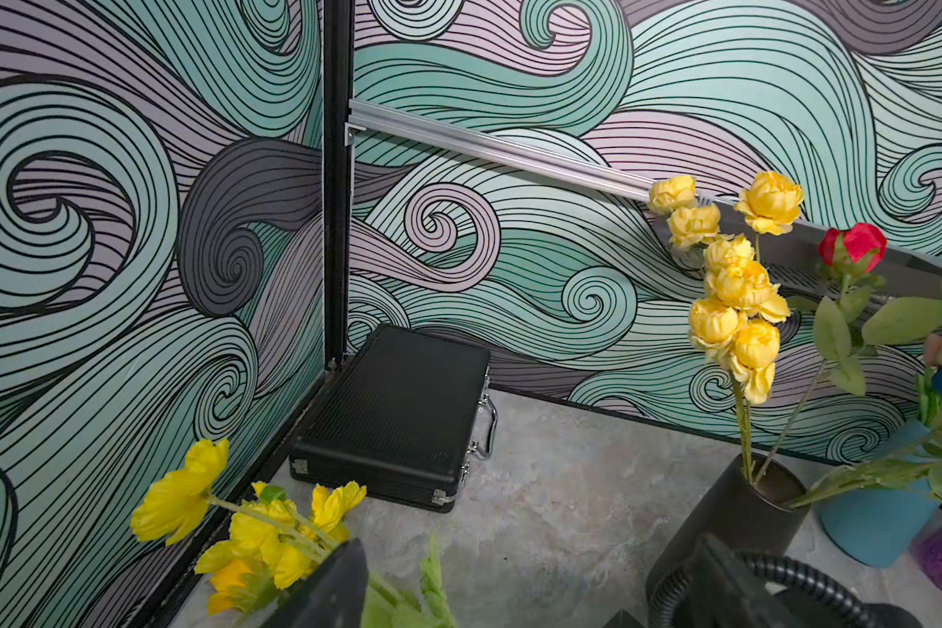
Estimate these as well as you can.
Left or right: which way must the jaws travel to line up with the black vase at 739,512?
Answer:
right
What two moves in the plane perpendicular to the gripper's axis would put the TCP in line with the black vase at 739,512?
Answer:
right: 20.4 cm / down: 25.0 cm
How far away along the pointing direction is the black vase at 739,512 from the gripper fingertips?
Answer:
about 21.4 cm
